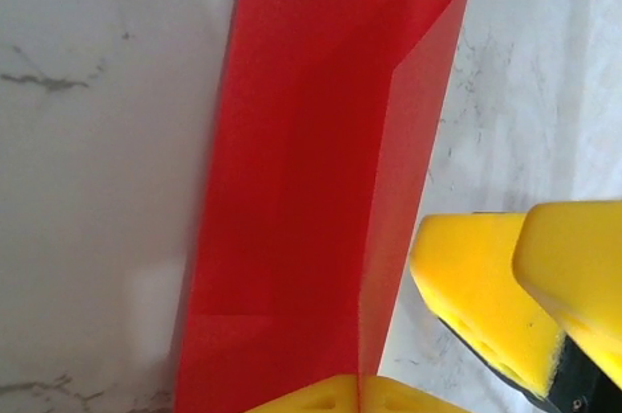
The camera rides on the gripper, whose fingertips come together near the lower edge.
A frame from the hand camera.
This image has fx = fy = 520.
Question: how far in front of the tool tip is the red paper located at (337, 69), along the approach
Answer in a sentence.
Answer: The axial distance from the jaws to the red paper located at (337, 69) is 5.4 centimeters.

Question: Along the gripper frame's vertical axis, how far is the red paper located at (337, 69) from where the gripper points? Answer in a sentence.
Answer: The gripper's vertical error to the red paper located at (337, 69), expressed in its own frame, is 4.9 centimeters up.

